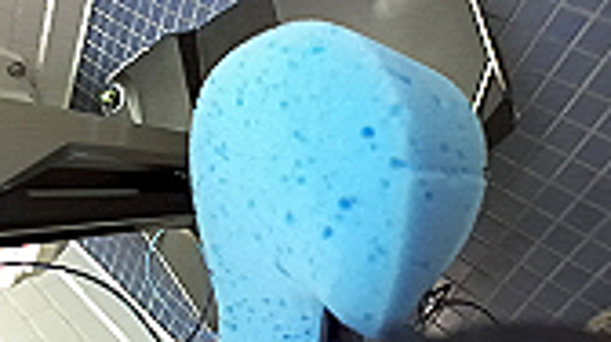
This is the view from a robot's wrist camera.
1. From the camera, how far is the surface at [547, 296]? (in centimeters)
60.7 centimeters
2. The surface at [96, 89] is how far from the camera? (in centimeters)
106.8 centimeters
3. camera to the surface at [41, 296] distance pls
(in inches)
39.2 inches
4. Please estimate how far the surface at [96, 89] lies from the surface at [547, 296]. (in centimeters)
135.3 centimeters
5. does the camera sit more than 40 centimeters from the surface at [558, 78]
yes
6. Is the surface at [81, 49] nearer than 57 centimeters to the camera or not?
no
